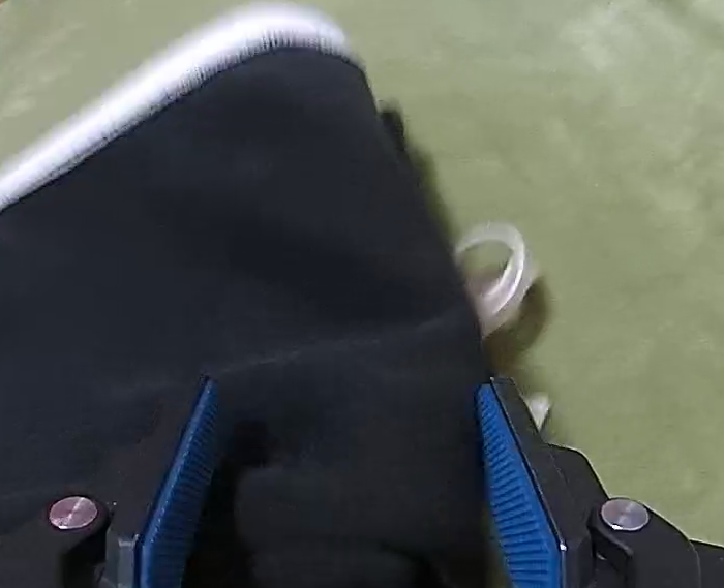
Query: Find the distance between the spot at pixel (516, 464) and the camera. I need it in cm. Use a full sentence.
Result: The camera sees the spot at pixel (516, 464) at a depth of 9.4 centimetres.
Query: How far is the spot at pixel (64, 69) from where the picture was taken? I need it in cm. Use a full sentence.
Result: The range from the camera to the spot at pixel (64, 69) is 60.8 centimetres.
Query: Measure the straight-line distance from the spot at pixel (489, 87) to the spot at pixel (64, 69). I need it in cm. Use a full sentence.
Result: The 3D distance between the spot at pixel (489, 87) and the spot at pixel (64, 69) comes to 51.6 centimetres.
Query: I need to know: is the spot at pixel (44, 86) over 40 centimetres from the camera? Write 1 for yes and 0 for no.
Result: 1
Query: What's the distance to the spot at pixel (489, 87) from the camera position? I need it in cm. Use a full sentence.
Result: The spot at pixel (489, 87) lies at roughly 29.4 centimetres from the camera.
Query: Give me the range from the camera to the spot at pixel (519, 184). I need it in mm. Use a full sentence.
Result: Seen from the camera, the spot at pixel (519, 184) lies at a depth of 249 millimetres.
